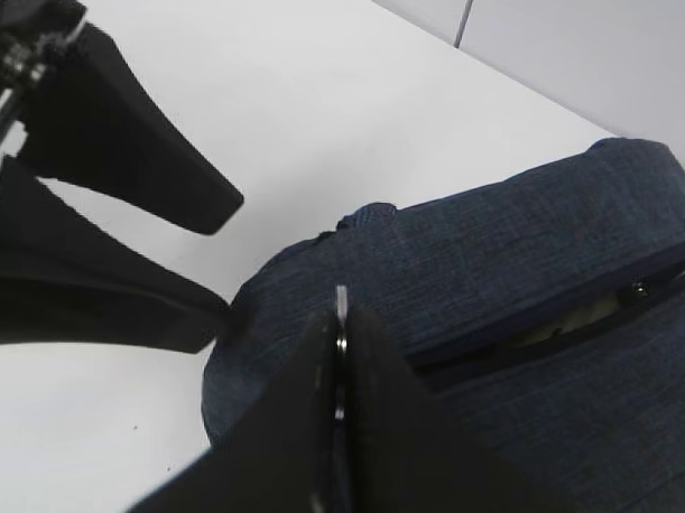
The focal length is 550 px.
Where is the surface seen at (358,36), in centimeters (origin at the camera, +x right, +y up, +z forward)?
(1.7, 23.2, 57.4)

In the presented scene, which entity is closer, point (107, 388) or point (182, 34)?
point (107, 388)

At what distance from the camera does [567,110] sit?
0.527m

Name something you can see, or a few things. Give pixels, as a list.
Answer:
- zipper [567, 323]

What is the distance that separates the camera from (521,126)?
508mm

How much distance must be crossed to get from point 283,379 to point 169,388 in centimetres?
28.3

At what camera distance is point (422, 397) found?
0.085 meters

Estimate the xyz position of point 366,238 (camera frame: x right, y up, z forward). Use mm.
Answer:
(8, 6, 177)

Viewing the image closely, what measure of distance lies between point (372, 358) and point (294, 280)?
84 millimetres

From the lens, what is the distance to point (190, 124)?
1.582ft

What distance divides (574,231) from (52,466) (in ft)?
1.006

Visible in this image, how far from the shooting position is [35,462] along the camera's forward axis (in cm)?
32.1

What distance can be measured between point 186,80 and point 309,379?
487 millimetres

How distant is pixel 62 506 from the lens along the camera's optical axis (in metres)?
0.309

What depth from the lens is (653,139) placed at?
52.0 cm

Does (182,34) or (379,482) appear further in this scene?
(182,34)

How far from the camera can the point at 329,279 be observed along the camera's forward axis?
172 mm

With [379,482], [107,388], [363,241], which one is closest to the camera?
[379,482]
